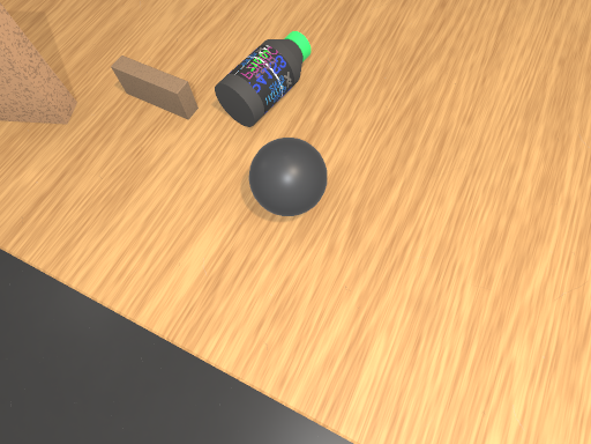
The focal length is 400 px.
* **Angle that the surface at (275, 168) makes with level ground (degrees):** 24
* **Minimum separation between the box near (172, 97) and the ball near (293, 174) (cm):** 11
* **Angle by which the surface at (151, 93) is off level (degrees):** 90
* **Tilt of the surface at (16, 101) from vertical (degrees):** 0
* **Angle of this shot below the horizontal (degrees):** 64
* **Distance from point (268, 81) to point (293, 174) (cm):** 12
